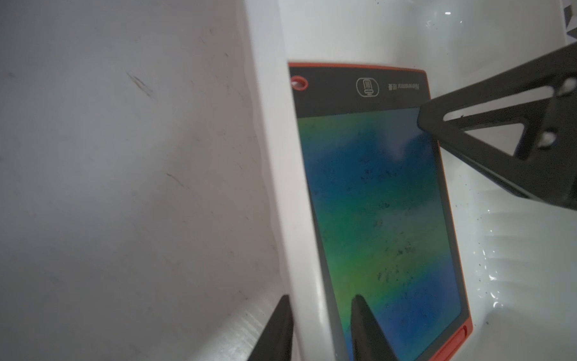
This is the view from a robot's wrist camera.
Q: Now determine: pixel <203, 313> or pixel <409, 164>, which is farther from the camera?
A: Pixel <409, 164>
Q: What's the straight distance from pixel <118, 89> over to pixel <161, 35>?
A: 0.028 m
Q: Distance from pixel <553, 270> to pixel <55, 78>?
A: 0.309 m
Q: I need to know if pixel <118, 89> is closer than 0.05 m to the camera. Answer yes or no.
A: No
